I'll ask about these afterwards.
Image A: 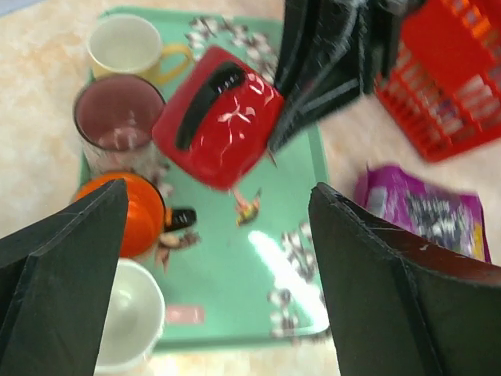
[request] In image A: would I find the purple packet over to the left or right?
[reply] right
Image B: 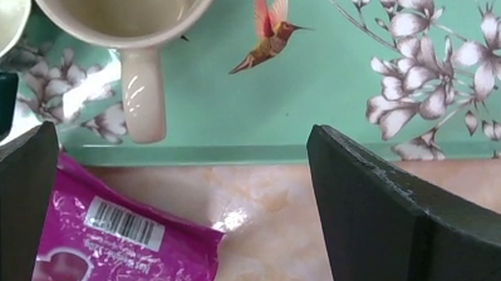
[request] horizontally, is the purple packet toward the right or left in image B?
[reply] left
